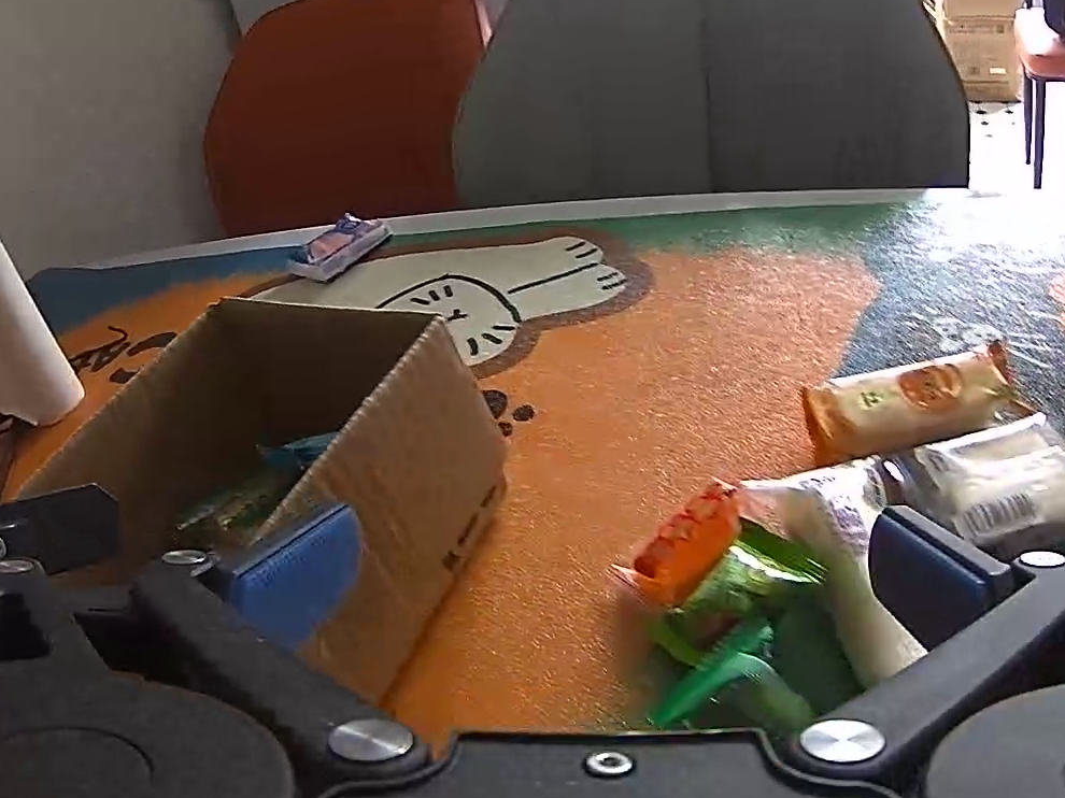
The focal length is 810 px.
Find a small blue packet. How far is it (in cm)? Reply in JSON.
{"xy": [341, 245], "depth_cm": 60.5}
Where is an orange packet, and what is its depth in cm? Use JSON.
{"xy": [909, 399], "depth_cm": 33.6}
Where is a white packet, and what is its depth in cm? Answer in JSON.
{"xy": [1006, 480], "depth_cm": 28.1}
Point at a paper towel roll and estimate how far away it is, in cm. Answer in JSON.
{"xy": [11, 345], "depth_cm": 46.7}
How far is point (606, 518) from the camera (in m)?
0.348
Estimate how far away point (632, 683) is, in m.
0.276
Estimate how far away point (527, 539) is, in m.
0.347
